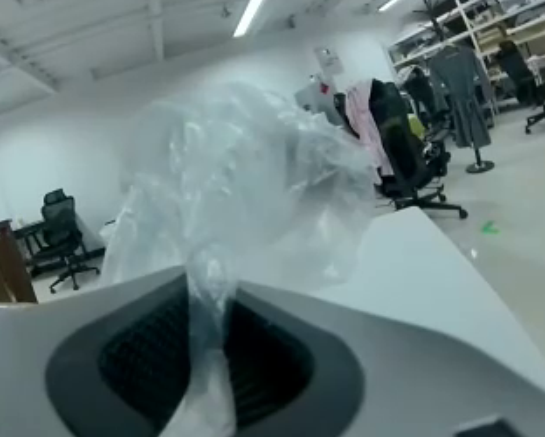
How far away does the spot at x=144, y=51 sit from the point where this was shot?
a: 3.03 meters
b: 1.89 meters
a

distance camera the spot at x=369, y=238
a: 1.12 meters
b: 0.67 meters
b

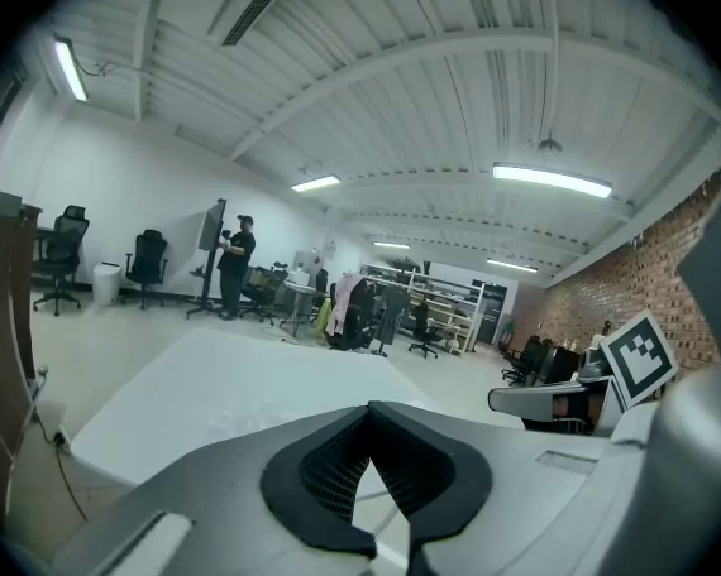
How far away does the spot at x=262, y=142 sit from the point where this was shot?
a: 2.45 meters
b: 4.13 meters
a

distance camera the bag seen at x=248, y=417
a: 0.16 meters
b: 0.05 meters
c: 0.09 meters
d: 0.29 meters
d

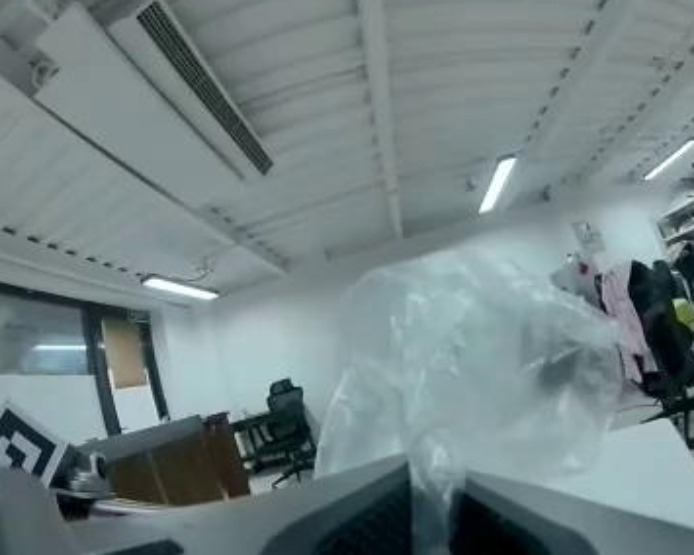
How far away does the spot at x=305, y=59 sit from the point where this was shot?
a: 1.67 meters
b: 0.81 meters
a

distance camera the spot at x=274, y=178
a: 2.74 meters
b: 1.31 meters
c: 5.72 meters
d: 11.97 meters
a

